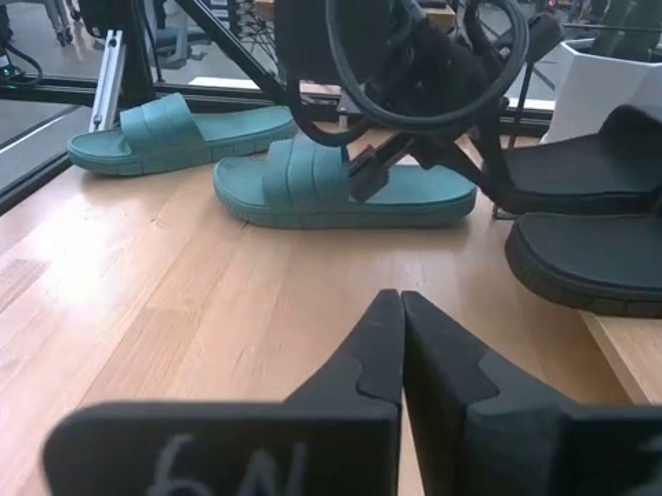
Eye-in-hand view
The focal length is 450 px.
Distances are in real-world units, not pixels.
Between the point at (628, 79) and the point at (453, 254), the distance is 276 millimeters.
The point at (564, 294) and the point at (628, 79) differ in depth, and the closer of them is the point at (564, 294).
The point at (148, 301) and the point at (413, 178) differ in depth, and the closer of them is the point at (148, 301).
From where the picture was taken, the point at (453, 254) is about 395 millimeters away.
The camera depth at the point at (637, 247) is 289 millimeters.
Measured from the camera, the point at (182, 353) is 301 millimeters away.
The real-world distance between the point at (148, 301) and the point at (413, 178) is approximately 265 millimeters.
